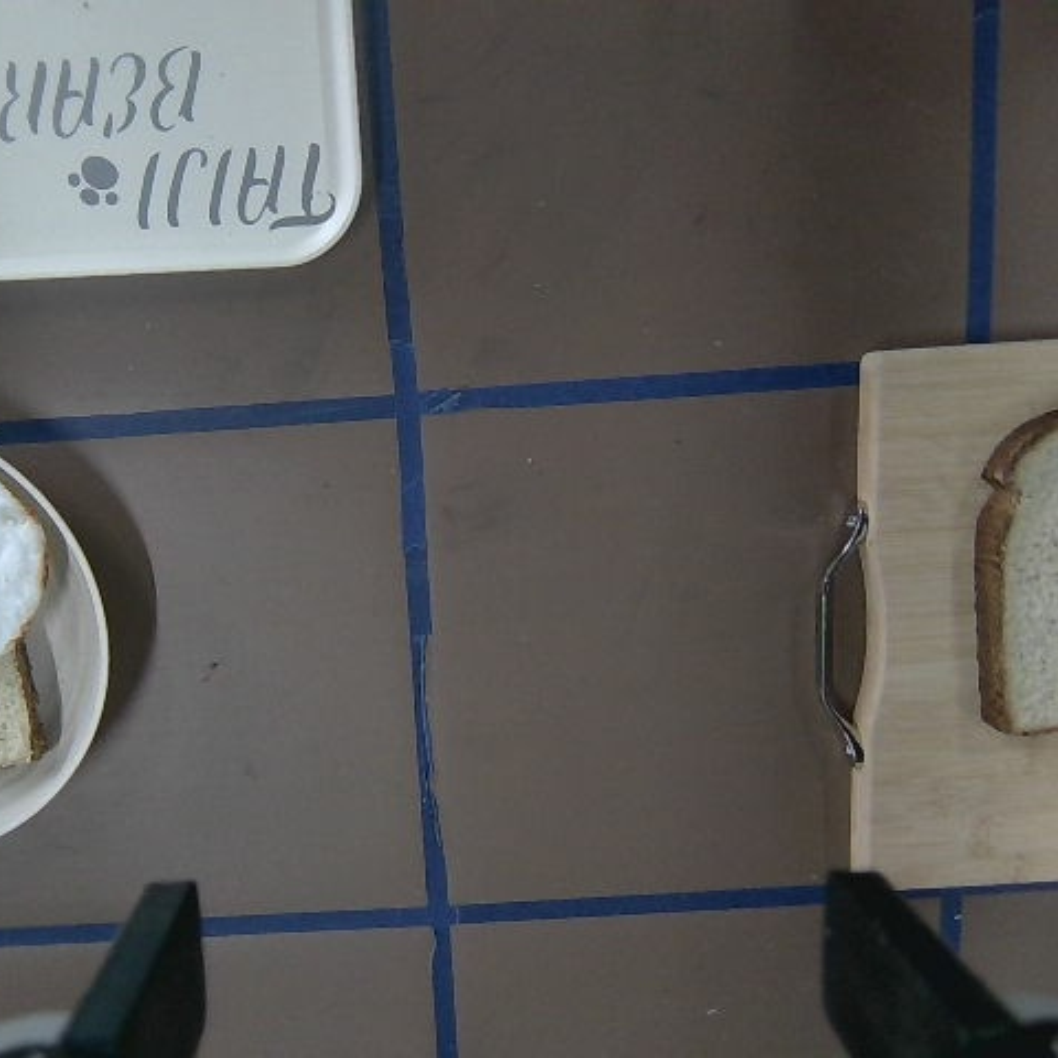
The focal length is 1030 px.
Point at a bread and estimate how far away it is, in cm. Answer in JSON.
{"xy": [1054, 519], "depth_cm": 41.1}
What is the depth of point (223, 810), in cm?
47.1
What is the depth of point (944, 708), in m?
0.44
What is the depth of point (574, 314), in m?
0.42
